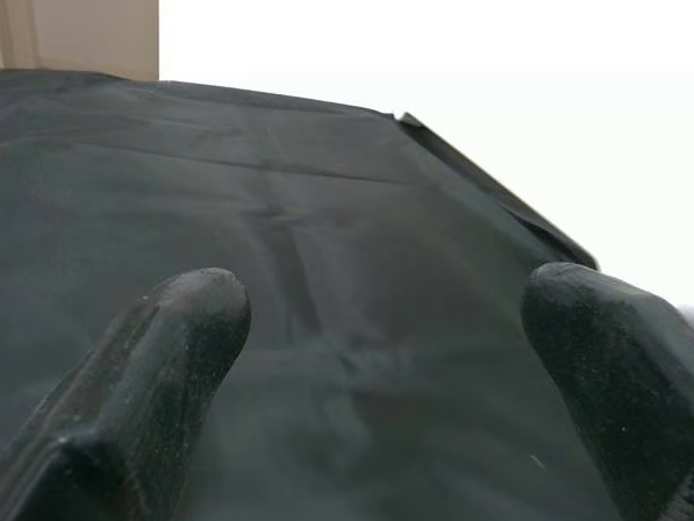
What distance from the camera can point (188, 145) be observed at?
401mm

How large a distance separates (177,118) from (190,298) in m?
0.436

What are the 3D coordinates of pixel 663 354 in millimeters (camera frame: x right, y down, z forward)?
(43, 13, 63)

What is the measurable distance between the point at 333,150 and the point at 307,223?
0.567ft

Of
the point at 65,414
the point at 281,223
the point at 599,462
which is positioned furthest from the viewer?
the point at 281,223

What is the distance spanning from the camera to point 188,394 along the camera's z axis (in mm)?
73

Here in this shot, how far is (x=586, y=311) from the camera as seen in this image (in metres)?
0.079

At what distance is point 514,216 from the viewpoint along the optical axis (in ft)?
1.164

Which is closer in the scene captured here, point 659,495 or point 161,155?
point 659,495

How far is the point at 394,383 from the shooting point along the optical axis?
18.8 cm

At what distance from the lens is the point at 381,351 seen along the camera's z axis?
205mm

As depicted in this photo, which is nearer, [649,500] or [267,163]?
[649,500]

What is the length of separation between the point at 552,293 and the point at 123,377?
0.074 m

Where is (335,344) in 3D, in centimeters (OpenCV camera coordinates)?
(-0.5, 3.7, 20.7)

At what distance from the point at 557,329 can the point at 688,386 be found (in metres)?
0.029

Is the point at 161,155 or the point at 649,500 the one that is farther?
the point at 161,155

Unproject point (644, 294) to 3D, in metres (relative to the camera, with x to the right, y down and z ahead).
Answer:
(0.046, 0.005, 0.073)

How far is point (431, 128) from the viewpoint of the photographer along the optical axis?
573 mm

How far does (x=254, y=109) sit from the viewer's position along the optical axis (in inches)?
21.40

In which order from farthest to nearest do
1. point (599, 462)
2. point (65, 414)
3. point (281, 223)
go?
point (281, 223), point (599, 462), point (65, 414)

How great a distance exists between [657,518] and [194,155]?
1.250 ft

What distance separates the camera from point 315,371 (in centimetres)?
19.0

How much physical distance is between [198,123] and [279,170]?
0.422 feet
